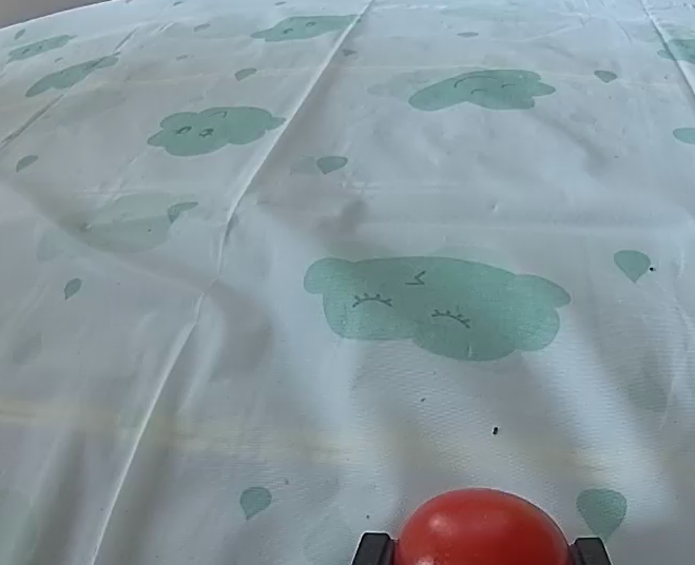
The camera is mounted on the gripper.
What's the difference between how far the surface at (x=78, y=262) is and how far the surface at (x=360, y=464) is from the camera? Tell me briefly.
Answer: 0.077 metres farther.
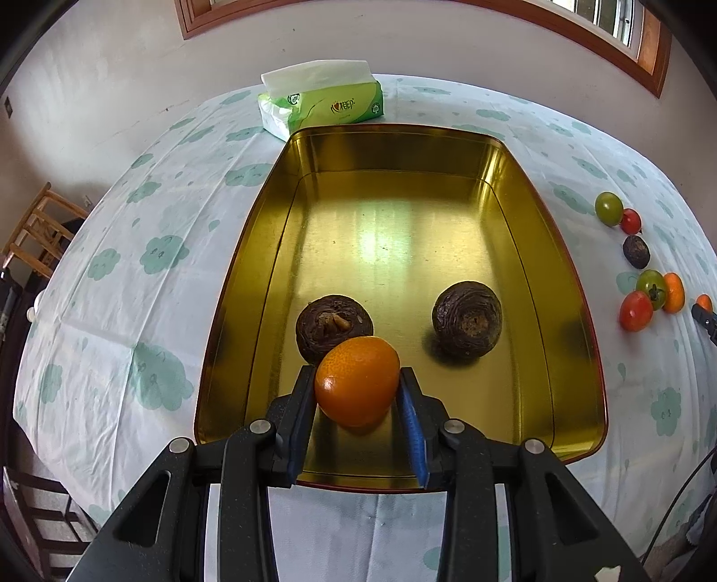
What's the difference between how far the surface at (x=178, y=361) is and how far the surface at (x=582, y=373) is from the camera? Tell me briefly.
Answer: 0.052 metres farther.
